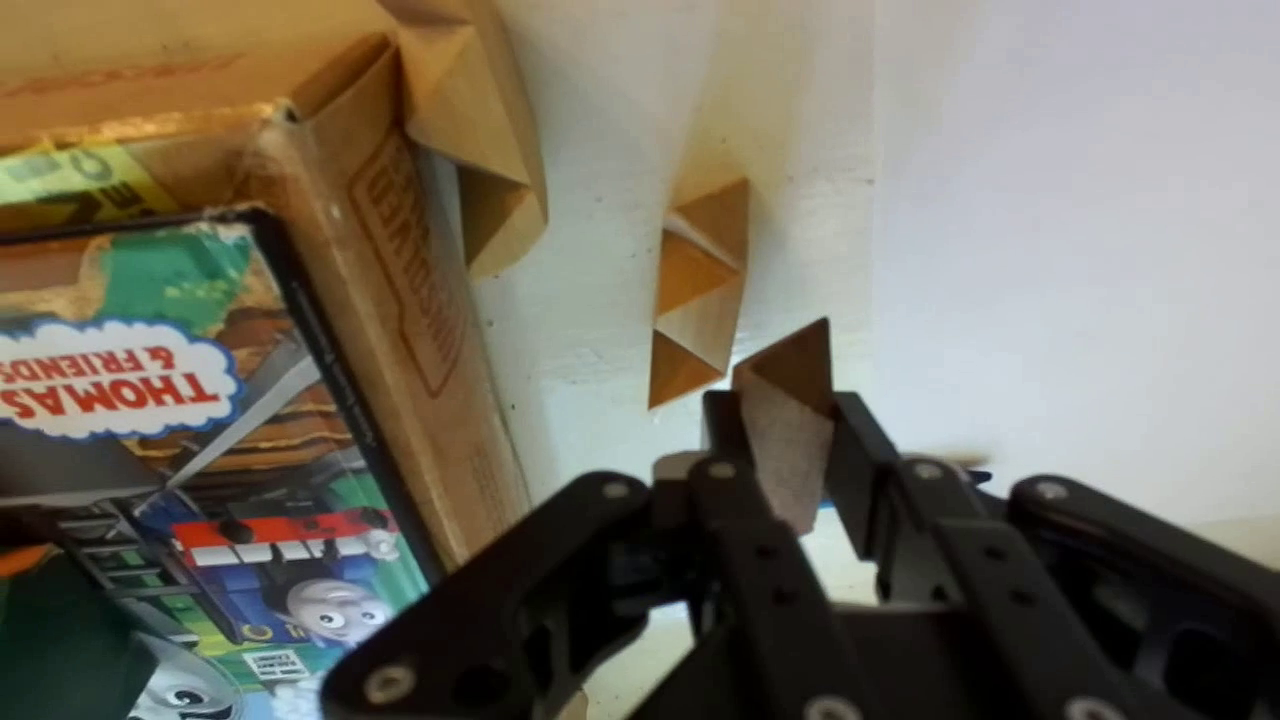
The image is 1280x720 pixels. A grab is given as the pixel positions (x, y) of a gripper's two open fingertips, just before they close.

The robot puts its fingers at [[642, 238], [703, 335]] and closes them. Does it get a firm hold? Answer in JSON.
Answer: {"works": false, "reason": "finger_hits_object"}

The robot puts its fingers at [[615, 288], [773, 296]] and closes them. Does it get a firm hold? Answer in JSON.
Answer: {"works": true}

